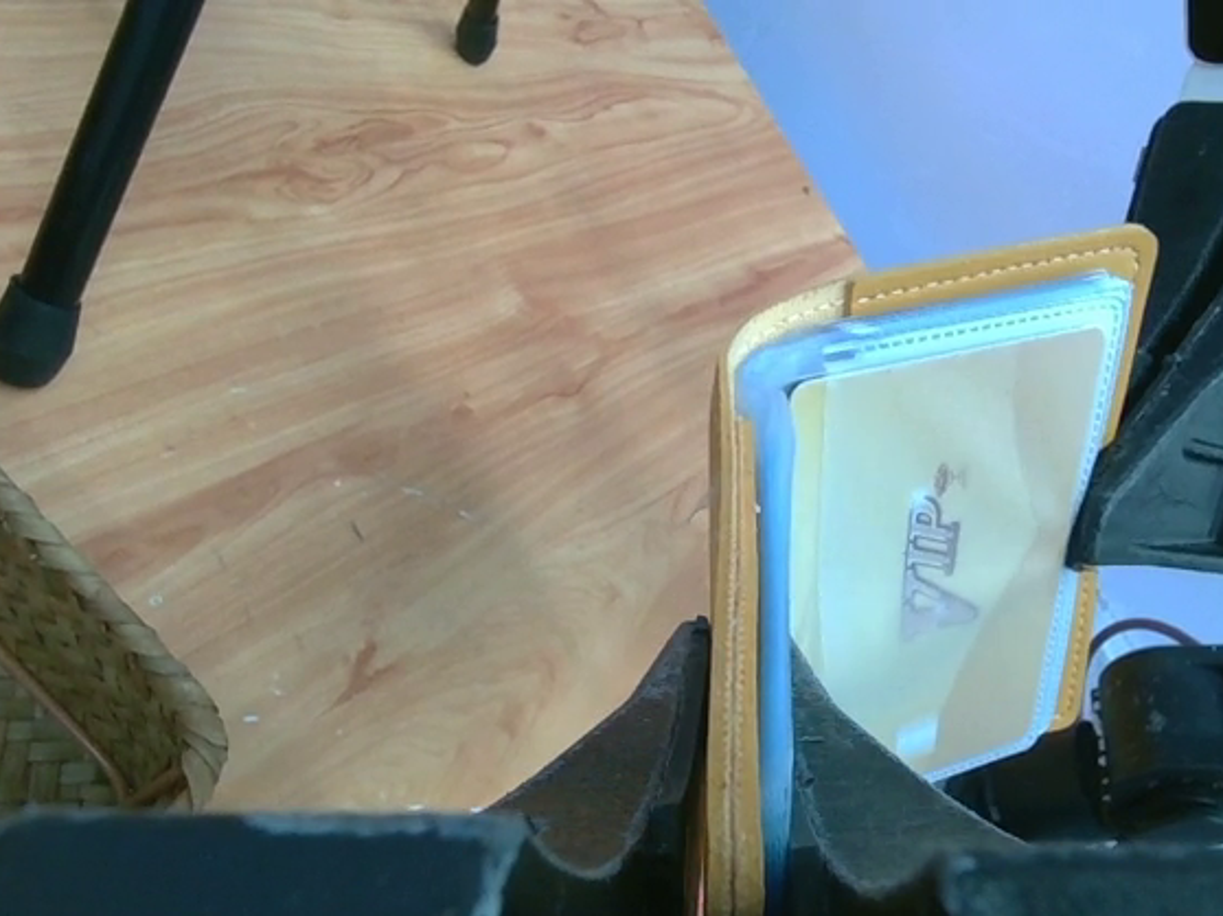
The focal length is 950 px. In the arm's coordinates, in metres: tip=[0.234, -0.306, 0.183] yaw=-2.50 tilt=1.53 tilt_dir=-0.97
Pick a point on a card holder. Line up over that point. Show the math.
Card holder: at (921, 384)
Spot straight below the gripper: (734, 645)
Error right in the picture ≈ -0.004 m
Error up in the picture ≈ 0.023 m
Picture right, in the arm's axes = (cos(yaw), sin(yaw)) = (cos(-2.50), sin(-2.50)) = (-0.801, -0.598)
Picture up, in the arm's axes = (-sin(yaw), cos(yaw)) = (0.598, -0.801)
Move = error right × picture right + error up × picture up = -0.004 × (-0.801, -0.598) + 0.023 × (0.598, -0.801) = (0.017, -0.016) m
Target = tip + move = (0.234, -0.306) + (0.017, -0.016) = (0.251, -0.322) m
Length of the move = √(0.017² + (-0.016)²) = 0.023 m
Lined up before moving (within 0.02 m)? 0.023 ≥ 0.02, so no
